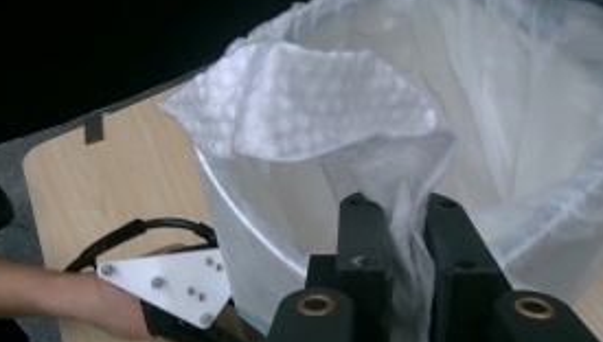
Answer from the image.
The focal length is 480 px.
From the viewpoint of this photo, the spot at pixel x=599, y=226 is 7 inches away.
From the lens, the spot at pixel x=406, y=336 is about 3 inches away.
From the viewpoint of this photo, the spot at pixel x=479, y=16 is 11 inches away.
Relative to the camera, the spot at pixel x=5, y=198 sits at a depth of 21 inches.
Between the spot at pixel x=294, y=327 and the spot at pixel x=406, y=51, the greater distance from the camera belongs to the spot at pixel x=406, y=51.
